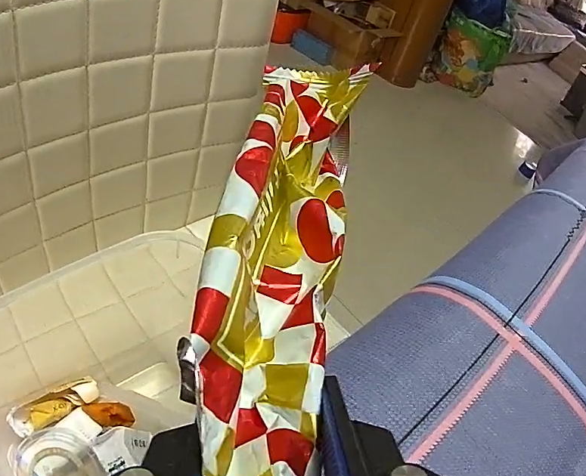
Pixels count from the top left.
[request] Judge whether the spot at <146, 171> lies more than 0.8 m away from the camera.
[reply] no
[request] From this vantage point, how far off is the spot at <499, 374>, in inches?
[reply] 6.7 in
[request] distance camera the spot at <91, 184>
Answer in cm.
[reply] 43.7 cm
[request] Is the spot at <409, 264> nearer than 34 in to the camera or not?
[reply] no
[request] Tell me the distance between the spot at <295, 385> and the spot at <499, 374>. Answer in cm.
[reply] 10.8 cm
